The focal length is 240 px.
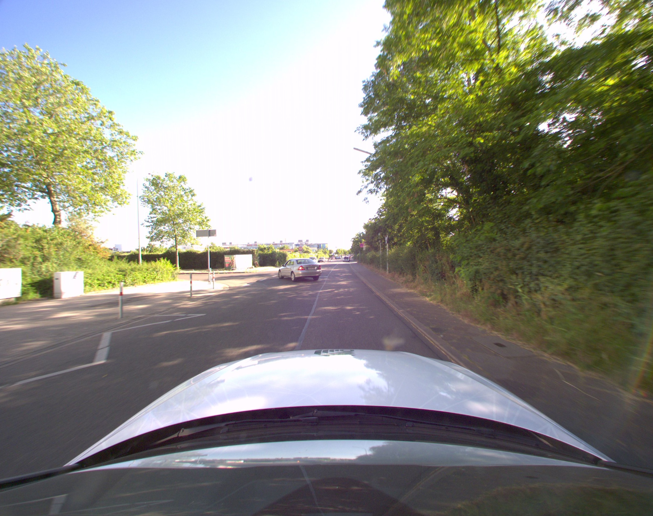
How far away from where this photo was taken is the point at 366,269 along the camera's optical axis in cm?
2393

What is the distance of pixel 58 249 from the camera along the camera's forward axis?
13.3 metres

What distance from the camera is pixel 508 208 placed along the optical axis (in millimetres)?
6521

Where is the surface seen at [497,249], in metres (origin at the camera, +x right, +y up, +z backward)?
(3.46, 0.14, -5.08)

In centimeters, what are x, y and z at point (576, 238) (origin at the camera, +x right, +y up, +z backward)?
(383, 28, -381)

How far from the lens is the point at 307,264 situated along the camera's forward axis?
14.3 m

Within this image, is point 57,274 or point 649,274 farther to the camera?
point 57,274

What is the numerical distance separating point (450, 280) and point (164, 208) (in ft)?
108

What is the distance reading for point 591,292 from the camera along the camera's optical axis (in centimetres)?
347

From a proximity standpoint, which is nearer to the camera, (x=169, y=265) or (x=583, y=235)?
(x=583, y=235)

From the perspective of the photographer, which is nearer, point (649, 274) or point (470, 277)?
point (649, 274)

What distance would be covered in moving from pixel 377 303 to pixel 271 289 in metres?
5.70

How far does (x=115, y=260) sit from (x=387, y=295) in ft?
56.9

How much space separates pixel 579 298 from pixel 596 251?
2.28 ft

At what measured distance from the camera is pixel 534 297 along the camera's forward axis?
4462 mm

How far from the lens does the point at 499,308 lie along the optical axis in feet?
16.4

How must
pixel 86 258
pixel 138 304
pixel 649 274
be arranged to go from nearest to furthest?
pixel 649 274 < pixel 138 304 < pixel 86 258

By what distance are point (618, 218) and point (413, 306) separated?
168 inches

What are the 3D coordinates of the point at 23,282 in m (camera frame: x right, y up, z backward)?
(-11.17, -0.95, -8.88)

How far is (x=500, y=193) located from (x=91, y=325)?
1245 centimetres

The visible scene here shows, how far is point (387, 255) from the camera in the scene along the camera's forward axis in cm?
1587

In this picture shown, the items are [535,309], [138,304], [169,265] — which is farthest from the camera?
[169,265]

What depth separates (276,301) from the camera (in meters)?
8.14
